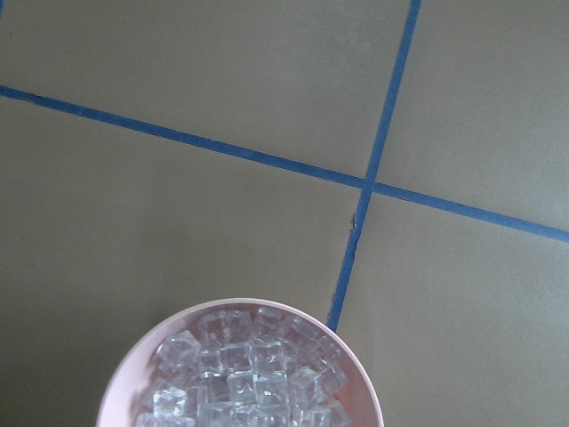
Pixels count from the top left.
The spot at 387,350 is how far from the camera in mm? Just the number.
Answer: 386
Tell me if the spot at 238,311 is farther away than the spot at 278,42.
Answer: no
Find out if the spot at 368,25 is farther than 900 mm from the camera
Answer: no
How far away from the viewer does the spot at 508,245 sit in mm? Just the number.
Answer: 393
